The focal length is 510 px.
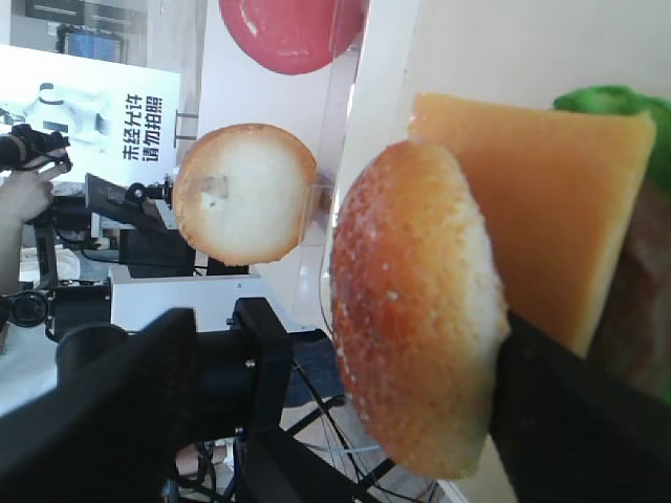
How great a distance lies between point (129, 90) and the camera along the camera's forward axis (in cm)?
248.4

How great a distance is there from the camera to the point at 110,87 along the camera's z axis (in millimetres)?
2454

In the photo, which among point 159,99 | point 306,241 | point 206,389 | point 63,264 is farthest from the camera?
point 159,99

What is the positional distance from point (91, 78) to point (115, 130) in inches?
10.29

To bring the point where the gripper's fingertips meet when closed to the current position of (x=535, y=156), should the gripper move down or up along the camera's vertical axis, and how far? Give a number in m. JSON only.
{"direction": "up", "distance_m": 0.045}

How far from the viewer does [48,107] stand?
2.411m

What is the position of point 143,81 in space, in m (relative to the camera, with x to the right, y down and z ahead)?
(-0.943, -0.744, 2.487)

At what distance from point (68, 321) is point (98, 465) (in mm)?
908

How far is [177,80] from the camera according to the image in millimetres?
2541

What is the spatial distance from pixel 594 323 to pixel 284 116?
0.349 meters

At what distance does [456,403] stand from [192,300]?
886mm

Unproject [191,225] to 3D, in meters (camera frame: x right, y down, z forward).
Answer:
(-0.089, -0.006, 0.311)

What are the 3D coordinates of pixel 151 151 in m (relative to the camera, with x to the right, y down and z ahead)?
(-0.962, -0.432, 2.645)

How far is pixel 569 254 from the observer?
121mm

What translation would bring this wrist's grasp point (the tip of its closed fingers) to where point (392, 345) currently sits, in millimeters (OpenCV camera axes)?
(12, -1, -12)

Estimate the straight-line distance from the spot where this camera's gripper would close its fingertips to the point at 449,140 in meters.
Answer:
0.072

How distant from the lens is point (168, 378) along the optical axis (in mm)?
103

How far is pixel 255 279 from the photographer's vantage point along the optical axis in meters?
0.990

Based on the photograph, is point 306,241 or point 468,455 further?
point 306,241

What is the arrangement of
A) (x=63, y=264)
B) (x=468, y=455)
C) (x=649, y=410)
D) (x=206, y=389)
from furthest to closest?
(x=63, y=264), (x=206, y=389), (x=468, y=455), (x=649, y=410)

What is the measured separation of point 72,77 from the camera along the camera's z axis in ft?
7.811

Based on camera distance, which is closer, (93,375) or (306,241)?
(93,375)

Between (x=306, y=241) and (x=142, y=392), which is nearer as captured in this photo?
(x=142, y=392)

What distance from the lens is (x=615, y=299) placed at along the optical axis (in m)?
0.119

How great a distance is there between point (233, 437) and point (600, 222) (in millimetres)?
453

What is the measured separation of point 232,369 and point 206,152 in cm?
22.4

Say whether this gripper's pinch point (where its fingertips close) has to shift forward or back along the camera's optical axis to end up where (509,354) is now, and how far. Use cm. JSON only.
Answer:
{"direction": "back", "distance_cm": 2.0}
